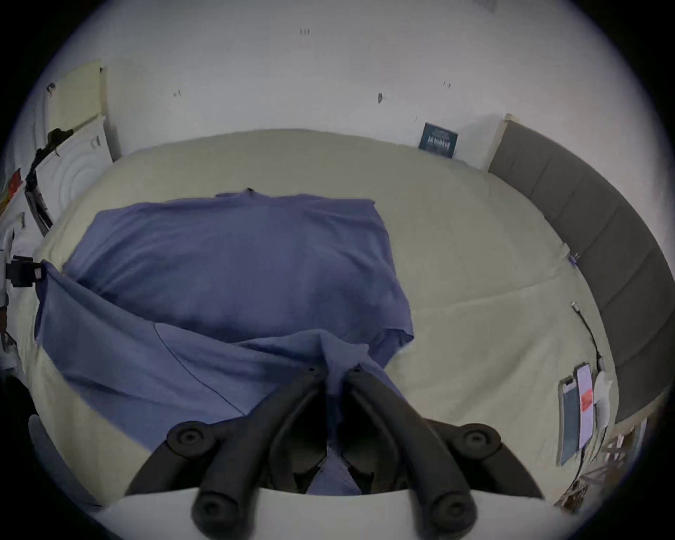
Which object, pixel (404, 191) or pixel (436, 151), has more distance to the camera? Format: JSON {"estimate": "pixel (436, 151)"}
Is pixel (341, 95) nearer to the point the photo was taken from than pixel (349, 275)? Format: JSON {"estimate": false}
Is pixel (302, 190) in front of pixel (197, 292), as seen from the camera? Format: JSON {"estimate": false}
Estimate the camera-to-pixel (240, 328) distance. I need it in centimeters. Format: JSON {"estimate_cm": 15.2}
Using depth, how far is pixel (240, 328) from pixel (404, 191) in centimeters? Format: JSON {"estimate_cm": 35.3}
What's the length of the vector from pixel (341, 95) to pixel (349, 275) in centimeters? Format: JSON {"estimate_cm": 82.8}
